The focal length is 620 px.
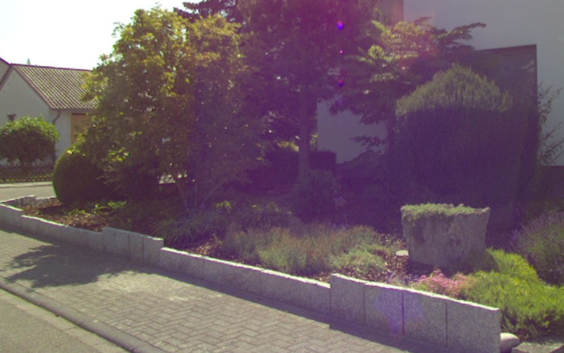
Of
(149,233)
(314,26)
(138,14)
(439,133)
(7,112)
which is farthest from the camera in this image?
(7,112)

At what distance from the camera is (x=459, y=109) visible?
836 cm

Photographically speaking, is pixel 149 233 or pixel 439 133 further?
pixel 149 233

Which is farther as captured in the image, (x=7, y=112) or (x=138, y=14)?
(x=7, y=112)

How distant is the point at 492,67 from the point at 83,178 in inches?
325

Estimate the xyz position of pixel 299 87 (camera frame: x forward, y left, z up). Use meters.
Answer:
(12.44, -0.37, 1.75)

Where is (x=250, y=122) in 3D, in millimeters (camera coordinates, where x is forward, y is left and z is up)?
(10601, 526, 910)

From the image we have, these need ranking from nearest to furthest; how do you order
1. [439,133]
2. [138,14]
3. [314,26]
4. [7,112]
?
1. [439,133]
2. [138,14]
3. [314,26]
4. [7,112]

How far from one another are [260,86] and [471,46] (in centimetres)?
481

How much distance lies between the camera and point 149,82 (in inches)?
407

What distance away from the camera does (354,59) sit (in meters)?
10.5

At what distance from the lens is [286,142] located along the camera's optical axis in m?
17.2

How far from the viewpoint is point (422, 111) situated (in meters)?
8.27

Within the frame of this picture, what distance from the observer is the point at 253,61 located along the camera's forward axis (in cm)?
1131

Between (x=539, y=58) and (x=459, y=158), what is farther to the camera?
(x=539, y=58)

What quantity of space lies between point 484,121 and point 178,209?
530 centimetres

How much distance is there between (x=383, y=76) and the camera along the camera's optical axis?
1030cm

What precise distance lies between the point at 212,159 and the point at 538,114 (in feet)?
16.8

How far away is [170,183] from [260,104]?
7.65ft

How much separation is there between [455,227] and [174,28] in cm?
645

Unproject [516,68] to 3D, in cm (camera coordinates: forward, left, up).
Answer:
(1246, -488, 219)

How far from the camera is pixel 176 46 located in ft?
34.6

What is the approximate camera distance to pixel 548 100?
11.9 metres
